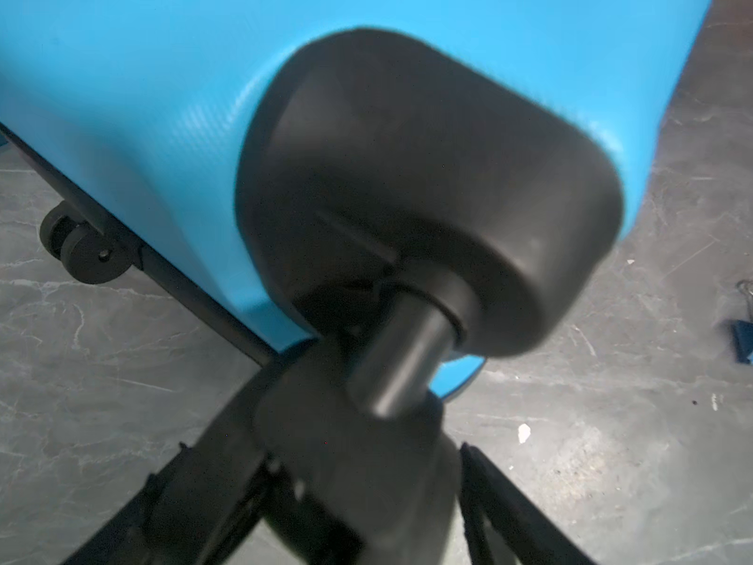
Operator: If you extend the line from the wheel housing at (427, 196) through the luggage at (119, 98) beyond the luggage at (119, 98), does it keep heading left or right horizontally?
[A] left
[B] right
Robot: A
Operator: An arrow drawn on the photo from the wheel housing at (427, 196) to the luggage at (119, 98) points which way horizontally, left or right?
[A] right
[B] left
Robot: B
